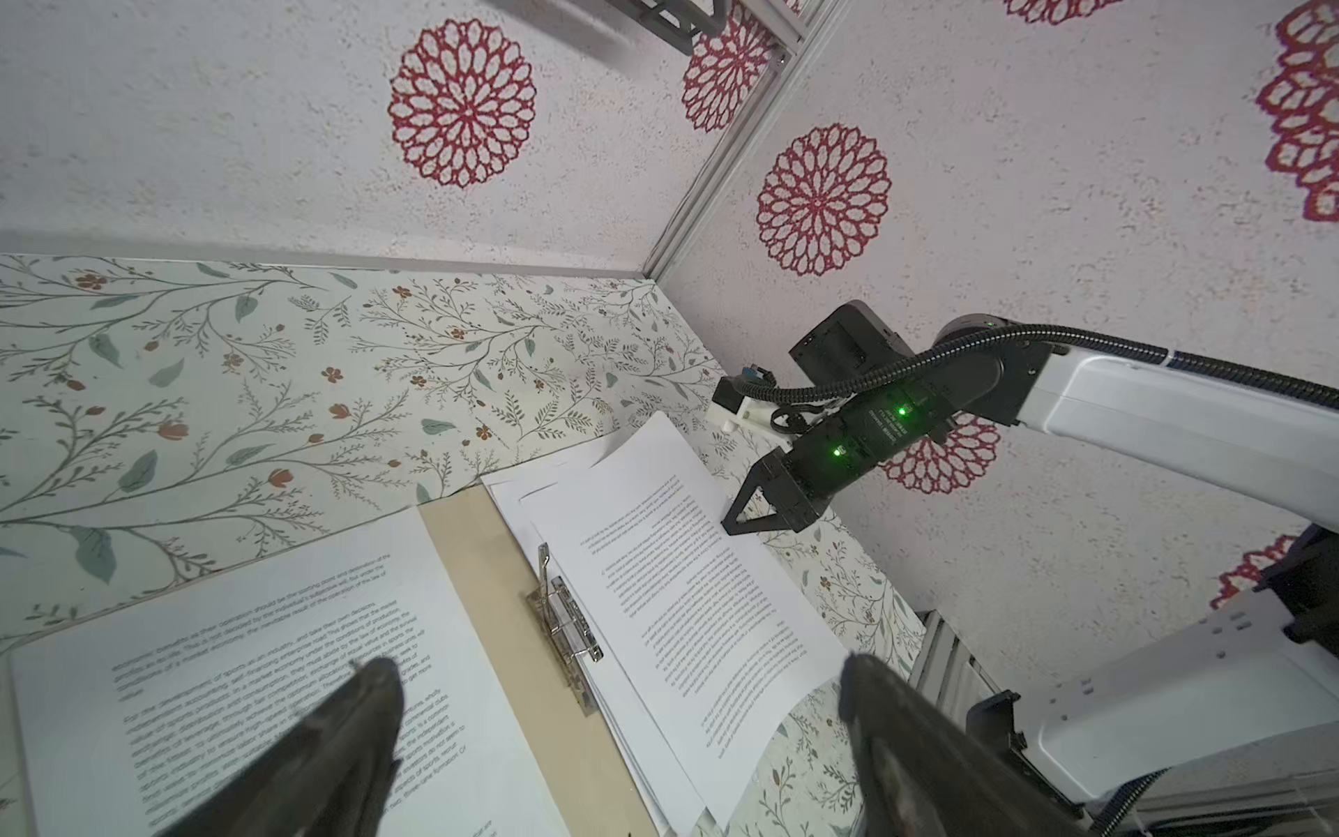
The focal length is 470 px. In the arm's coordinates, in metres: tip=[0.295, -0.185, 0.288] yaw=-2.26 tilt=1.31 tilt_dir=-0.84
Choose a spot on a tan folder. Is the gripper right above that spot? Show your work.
Tan folder: at (588, 777)
Where the gripper would land: below the picture
Gap right in the picture ≈ 0.127 m
Gap up in the picture ≈ 0.042 m
Picture right, in the arm's axes = (cos(yaw), sin(yaw)) = (cos(-2.26), sin(-2.26)) = (-0.636, -0.772)
Picture up, in the arm's axes = (-sin(yaw), cos(yaw)) = (0.772, -0.636)
Move = gap right · picture right + gap up · picture up = 0.127 · (-0.636, -0.772) + 0.042 · (0.772, -0.636) = (-0.048, -0.125) m
New position = tip + move = (0.295, -0.185) + (-0.048, -0.125) = (0.247, -0.310) m
Length of the move = √((-0.048)² + (-0.125)²) = 0.134 m
Lined up (within 0.02 m)? 0.134 ≥ 0.02, so no
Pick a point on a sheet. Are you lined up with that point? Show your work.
Sheet: at (722, 643)
Where the gripper would land: below the picture
Gap right in the picture ≈ 0.272 m
Gap up in the picture ≈ 0.159 m
Picture right, in the arm's axes = (cos(yaw), sin(yaw)) = (cos(-2.26), sin(-2.26)) = (-0.636, -0.772)
Picture up, in the arm's axes = (-sin(yaw), cos(yaw)) = (0.772, -0.636)
Move = gap right · picture right + gap up · picture up = 0.272 · (-0.636, -0.772) + 0.159 · (0.772, -0.636) = (-0.050, -0.311) m
New position = tip + move = (0.295, -0.185) + (-0.050, -0.311) = (0.245, -0.496) m
Length of the move = √((-0.050)² + (-0.311)²) = 0.315 m
Lined up (within 0.02 m)? 0.315 ≥ 0.02, so no
